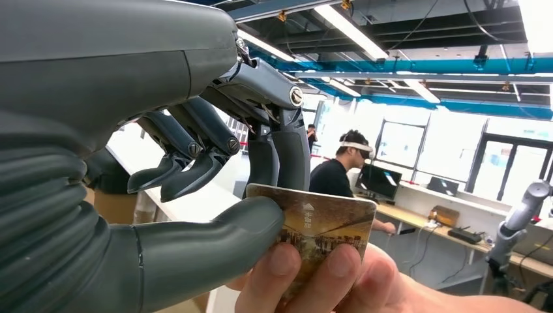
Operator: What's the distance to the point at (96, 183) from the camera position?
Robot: About 35.1 in.
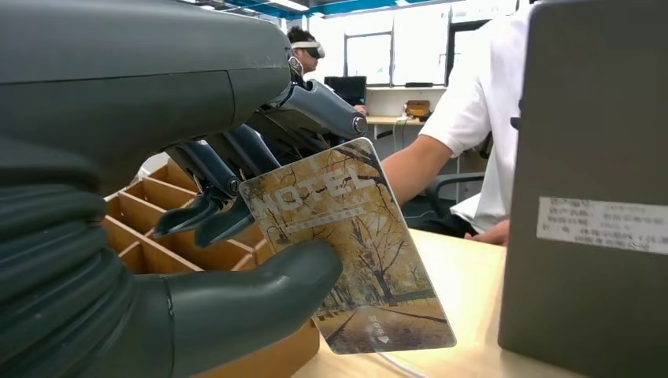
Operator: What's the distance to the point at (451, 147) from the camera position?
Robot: About 25.1 in.
